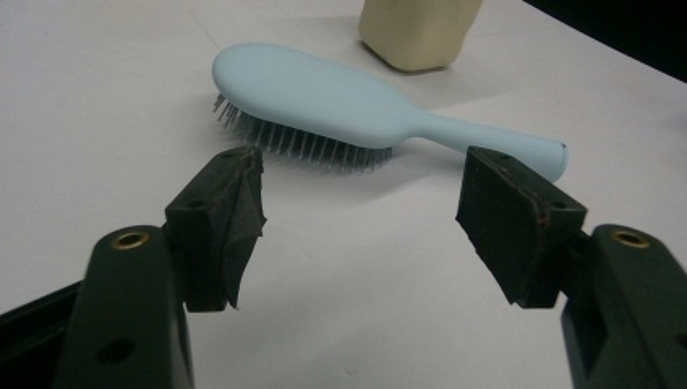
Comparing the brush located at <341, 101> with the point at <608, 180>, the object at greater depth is the point at <608, 180>.
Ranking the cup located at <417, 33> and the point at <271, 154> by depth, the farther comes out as the cup located at <417, 33>.
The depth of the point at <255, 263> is 0.163 m.
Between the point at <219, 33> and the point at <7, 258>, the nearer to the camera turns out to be the point at <7, 258>.
